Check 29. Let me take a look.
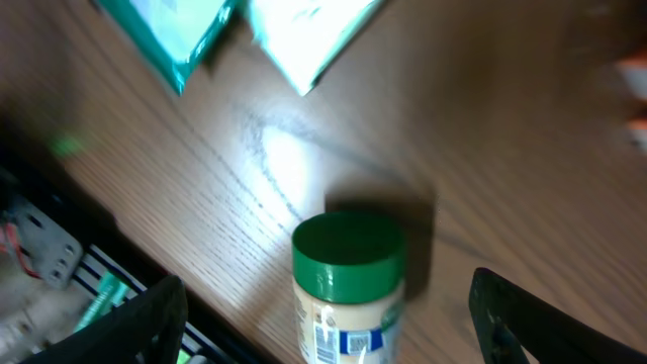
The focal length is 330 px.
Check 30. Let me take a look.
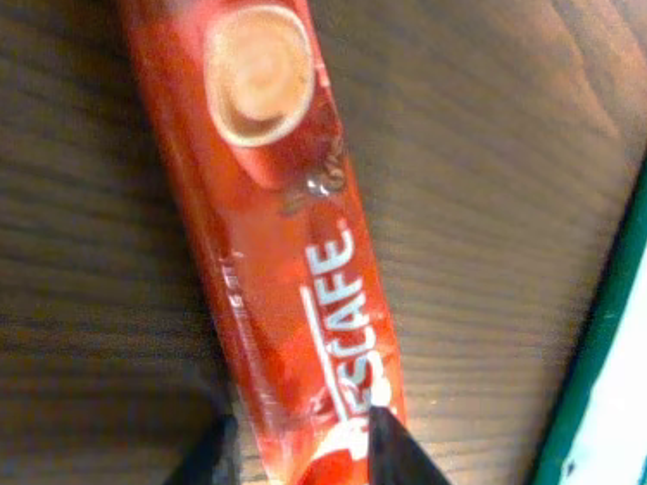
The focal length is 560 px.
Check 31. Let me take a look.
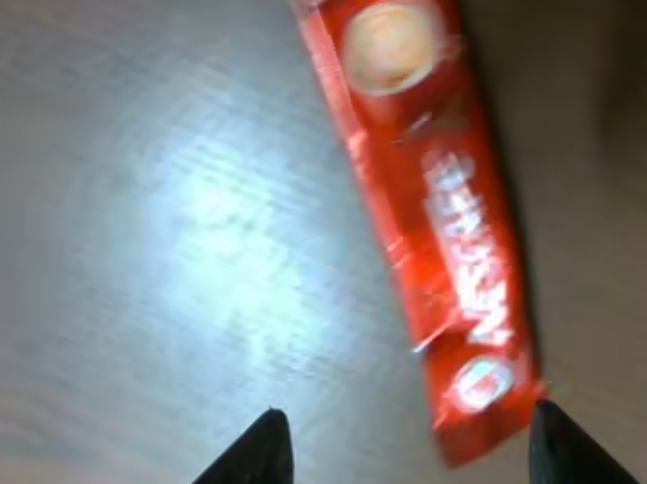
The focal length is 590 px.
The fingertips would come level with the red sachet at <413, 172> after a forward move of 50 mm.
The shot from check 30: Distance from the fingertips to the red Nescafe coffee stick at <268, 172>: 50 mm.
